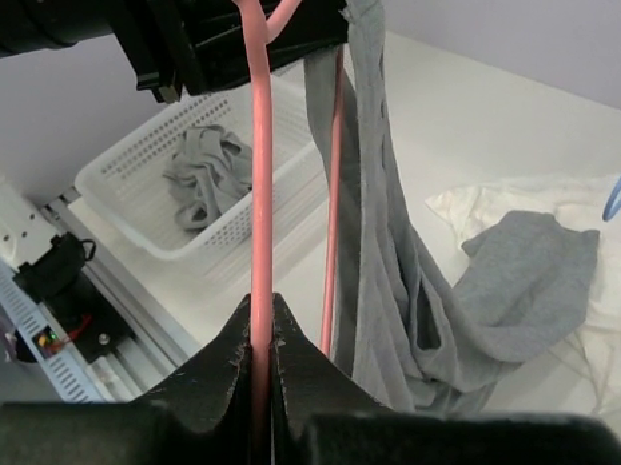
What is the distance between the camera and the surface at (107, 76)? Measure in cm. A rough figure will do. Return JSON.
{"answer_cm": 90}
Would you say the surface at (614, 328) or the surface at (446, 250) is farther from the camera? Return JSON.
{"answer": "surface at (446, 250)"}
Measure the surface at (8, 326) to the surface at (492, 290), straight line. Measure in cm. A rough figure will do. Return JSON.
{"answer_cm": 65}
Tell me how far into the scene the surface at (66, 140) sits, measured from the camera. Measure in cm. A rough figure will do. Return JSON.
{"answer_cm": 90}
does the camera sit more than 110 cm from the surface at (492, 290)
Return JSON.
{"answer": false}
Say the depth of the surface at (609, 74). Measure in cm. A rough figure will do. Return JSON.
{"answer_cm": 81}
